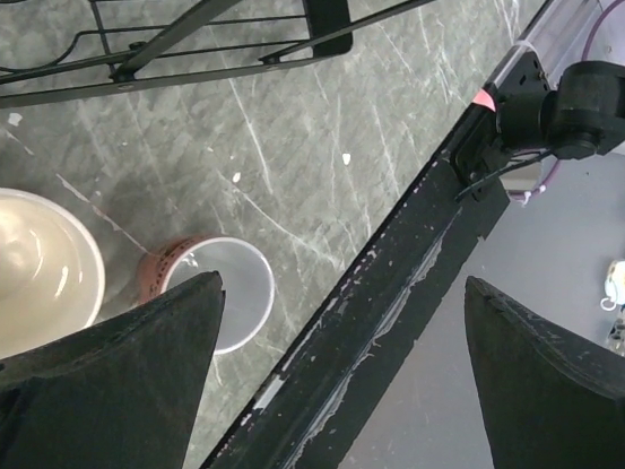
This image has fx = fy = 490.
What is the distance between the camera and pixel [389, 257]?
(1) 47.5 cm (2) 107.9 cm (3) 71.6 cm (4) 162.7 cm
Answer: 1
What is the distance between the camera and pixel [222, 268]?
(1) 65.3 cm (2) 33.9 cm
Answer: 2
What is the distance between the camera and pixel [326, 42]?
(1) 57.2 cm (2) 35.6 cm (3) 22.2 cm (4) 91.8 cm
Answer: 2
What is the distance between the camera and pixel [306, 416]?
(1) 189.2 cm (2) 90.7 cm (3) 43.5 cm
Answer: 3
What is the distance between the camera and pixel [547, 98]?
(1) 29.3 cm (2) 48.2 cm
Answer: 2
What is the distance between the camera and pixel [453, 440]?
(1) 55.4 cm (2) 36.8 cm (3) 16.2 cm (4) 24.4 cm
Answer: 1
